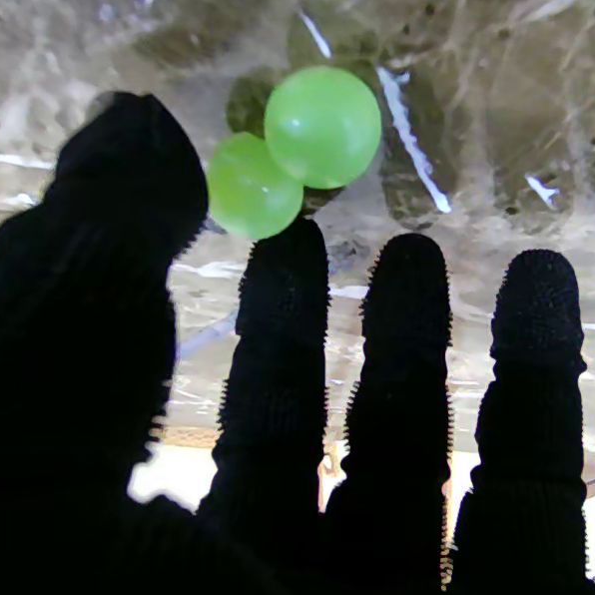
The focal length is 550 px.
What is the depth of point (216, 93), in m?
0.101
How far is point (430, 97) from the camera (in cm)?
9.6
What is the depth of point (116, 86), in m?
0.102
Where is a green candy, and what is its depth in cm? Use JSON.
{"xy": [321, 108], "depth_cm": 8.5}
